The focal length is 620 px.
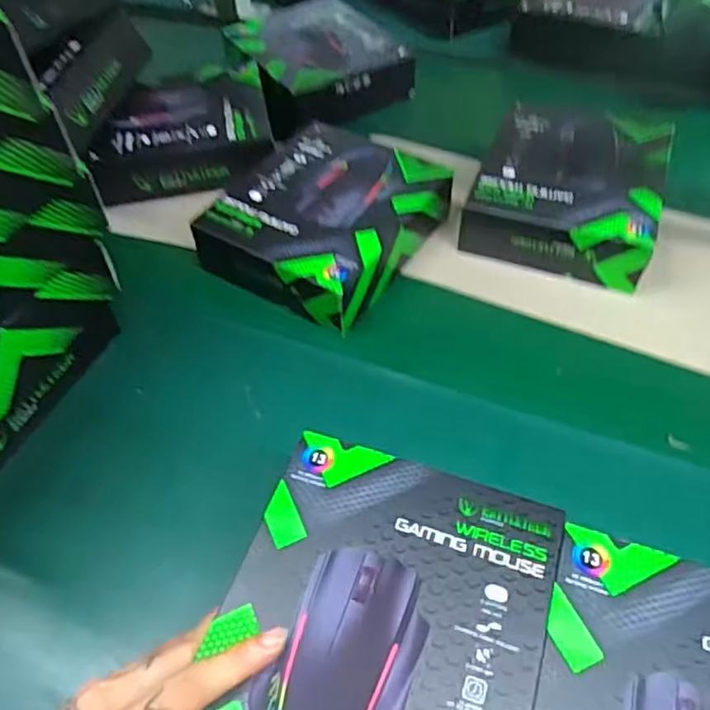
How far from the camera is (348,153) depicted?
1.903 ft

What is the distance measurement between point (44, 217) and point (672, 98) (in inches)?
27.61

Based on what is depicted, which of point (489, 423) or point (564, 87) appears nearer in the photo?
point (489, 423)

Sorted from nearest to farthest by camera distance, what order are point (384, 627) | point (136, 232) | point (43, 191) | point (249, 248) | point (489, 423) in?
point (384, 627) < point (43, 191) < point (489, 423) < point (249, 248) < point (136, 232)

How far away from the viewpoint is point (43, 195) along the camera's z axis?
36.5 centimetres

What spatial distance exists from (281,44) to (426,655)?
65.5cm

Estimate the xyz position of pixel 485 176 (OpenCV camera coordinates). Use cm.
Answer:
(11.6, -15.8, 55.2)

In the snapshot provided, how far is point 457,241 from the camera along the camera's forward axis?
563mm

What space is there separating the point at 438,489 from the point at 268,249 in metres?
0.251

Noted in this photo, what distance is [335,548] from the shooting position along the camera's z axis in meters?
0.335

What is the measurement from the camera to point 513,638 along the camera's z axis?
0.304 meters

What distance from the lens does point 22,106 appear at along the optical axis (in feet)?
1.048

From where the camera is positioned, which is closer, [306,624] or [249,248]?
[306,624]

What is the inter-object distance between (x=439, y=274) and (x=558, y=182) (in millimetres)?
130

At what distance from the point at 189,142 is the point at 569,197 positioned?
358 millimetres

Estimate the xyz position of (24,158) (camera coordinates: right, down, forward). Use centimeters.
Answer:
(-18.0, -10.7, 33.9)

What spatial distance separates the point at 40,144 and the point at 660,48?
67.0 centimetres

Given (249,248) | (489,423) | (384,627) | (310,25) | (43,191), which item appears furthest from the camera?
(310,25)

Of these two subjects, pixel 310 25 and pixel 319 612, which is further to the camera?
pixel 310 25

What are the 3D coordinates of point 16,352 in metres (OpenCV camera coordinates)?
(-0.215, -0.001, 0.396)

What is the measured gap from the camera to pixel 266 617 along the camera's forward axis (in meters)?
0.316

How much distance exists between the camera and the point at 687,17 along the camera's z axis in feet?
2.196

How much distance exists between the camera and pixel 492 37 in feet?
2.560
